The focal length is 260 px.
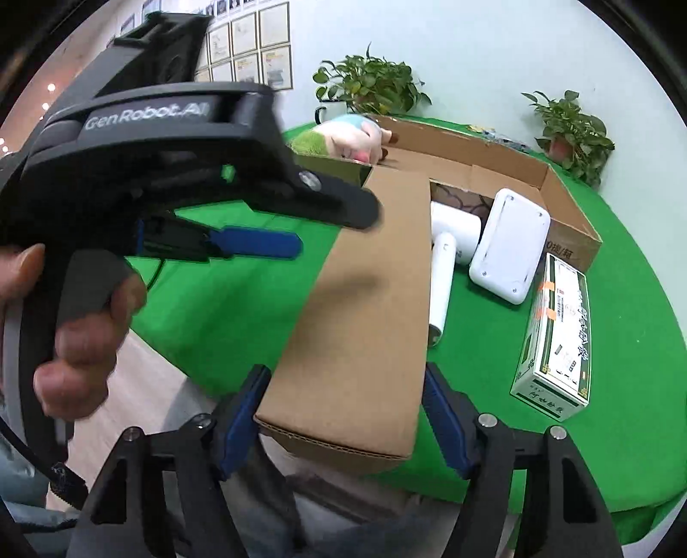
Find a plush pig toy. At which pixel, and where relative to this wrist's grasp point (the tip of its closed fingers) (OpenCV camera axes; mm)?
[352, 137], offset (14, -279, 218)

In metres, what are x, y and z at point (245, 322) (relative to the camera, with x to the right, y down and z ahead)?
(-0.095, 0.025, 0.245)

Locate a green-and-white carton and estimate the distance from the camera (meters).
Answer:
(556, 335), 0.181 meters

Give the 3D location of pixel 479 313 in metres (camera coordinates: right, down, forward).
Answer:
(0.142, 0.017, 0.248)

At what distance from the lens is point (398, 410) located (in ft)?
0.31

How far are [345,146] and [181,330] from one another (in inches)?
12.96

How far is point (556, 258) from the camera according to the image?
0.840 feet

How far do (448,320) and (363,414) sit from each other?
0.18 meters

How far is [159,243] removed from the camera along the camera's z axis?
0.363 ft

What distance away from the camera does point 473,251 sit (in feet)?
0.90

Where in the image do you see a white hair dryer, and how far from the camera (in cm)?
(446, 257), 25.1 cm

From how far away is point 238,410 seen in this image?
0.288 feet

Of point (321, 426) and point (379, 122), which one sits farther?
point (379, 122)

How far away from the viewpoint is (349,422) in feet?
0.30

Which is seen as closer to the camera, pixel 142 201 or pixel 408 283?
pixel 142 201

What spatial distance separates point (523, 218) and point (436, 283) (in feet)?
0.50

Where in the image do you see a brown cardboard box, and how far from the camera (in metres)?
(493,161), 0.499 metres

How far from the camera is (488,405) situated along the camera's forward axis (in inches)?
7.23

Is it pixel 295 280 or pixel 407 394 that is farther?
pixel 295 280

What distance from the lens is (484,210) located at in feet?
0.97

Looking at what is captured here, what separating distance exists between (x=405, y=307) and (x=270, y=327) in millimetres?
150
